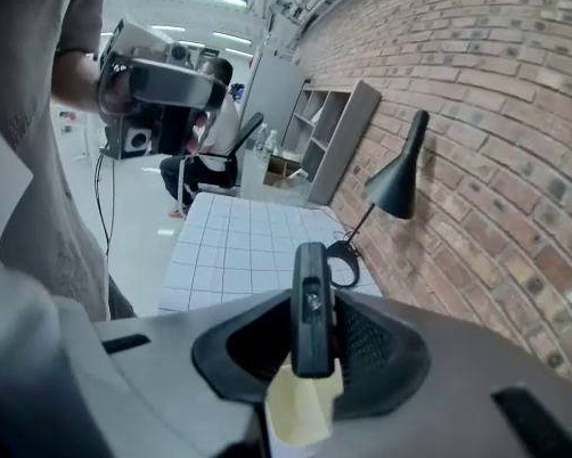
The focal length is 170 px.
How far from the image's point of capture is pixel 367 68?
61.5 cm

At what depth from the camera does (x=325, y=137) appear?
0.884 m

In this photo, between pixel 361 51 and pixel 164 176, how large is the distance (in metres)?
1.665

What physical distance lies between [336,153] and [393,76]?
0.438m

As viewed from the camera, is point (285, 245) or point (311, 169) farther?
point (311, 169)

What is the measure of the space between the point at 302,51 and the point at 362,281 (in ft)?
11.535

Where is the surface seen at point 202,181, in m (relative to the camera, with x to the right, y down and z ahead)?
(-0.693, -0.370, 1.319)

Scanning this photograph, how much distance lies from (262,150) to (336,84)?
720mm

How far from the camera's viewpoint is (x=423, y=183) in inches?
15.70

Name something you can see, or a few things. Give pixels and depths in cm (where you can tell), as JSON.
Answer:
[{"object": "box", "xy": [299, 410]}, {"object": "black remote control", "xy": [311, 286], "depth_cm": 8.8}]

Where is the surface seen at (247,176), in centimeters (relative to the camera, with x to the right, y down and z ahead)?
(-21.4, -28.6, 90.7)

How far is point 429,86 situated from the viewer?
0.328 metres

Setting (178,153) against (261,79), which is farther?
(261,79)

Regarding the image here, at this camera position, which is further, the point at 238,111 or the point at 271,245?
the point at 238,111

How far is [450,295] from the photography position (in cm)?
30.8

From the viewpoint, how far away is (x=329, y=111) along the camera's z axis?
78.4 centimetres

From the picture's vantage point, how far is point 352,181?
72.8cm

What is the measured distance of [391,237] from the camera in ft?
1.676
